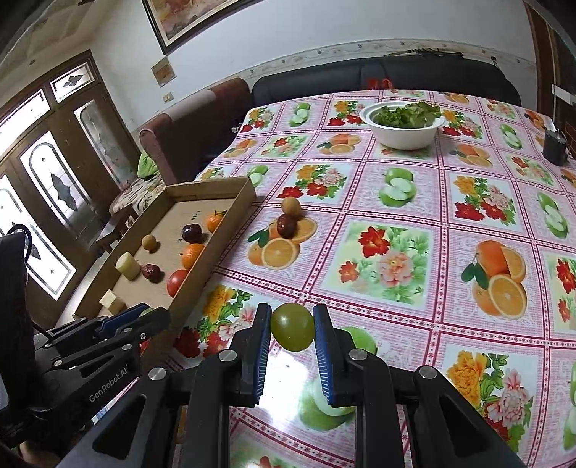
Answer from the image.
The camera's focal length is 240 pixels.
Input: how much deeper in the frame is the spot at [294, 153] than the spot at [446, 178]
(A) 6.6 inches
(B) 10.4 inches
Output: A
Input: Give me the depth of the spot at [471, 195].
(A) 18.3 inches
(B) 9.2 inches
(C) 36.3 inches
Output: B
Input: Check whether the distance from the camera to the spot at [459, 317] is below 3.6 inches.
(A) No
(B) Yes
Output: A
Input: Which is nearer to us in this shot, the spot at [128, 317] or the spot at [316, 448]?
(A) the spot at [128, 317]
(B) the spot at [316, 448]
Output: B
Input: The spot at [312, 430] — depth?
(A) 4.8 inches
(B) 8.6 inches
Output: A
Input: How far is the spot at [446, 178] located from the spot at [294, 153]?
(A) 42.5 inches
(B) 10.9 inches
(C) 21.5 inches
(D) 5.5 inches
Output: B
